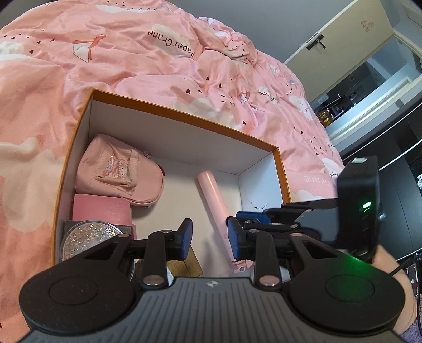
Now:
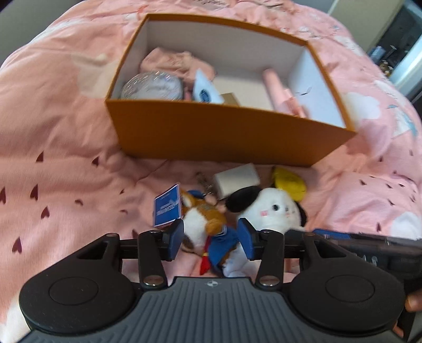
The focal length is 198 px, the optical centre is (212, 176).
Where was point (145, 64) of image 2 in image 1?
[83, 170]
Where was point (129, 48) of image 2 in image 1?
[62, 182]
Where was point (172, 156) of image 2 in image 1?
hidden
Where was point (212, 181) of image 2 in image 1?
hidden
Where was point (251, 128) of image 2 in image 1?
hidden
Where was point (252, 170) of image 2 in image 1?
hidden
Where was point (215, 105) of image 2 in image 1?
hidden
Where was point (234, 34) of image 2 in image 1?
[197, 134]
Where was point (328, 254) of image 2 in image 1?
on the gripper
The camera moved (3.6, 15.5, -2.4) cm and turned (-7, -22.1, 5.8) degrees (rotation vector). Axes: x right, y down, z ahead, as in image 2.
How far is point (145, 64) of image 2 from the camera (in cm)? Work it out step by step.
Same point in image 1: (83, 170)
Lens distortion: too large to triangulate
Depth ≈ 26.3 cm
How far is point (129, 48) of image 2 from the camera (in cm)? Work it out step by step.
Same point in image 1: (62, 182)
Lens distortion: too large to triangulate
Depth ≈ 19.2 cm
